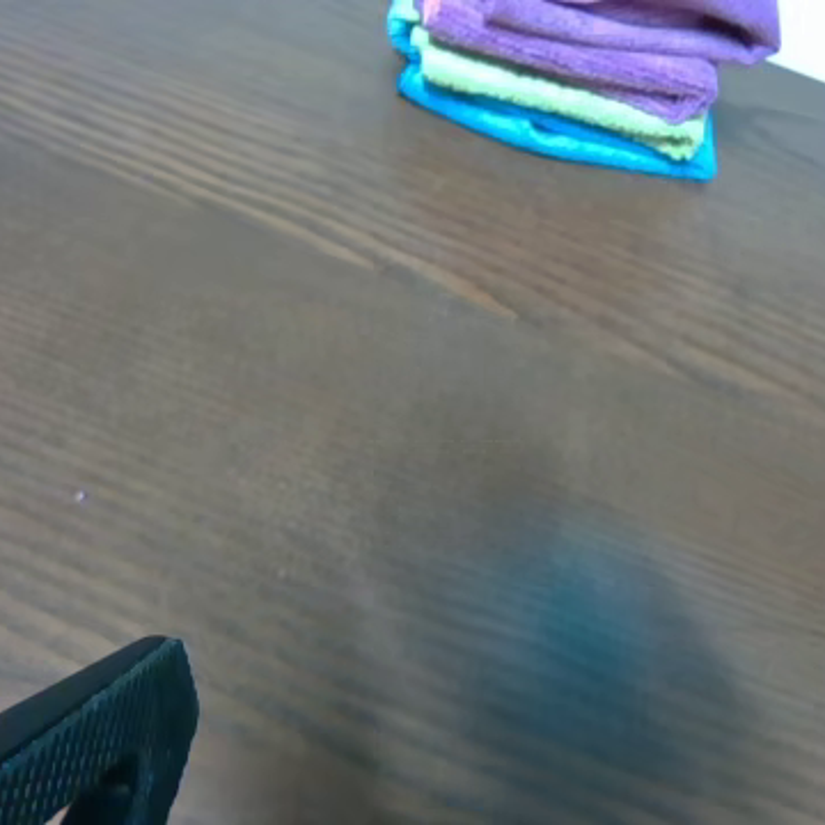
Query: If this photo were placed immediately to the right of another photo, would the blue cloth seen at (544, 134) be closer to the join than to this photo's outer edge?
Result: no
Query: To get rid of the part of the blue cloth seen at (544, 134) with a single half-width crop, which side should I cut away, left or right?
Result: right
